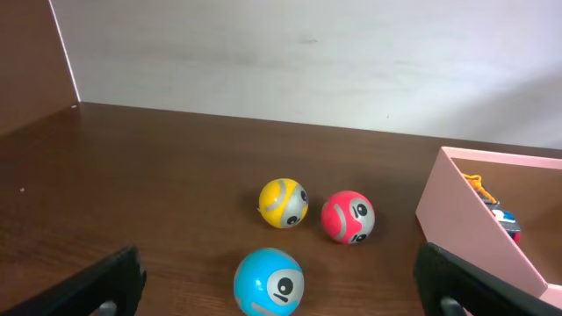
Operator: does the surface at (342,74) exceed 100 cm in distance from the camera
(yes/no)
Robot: no
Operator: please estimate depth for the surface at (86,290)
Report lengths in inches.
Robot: I'd estimate 2.7 in.
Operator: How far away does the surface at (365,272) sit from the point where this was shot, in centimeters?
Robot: Approximately 29.9 cm.
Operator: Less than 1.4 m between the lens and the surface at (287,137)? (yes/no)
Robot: yes
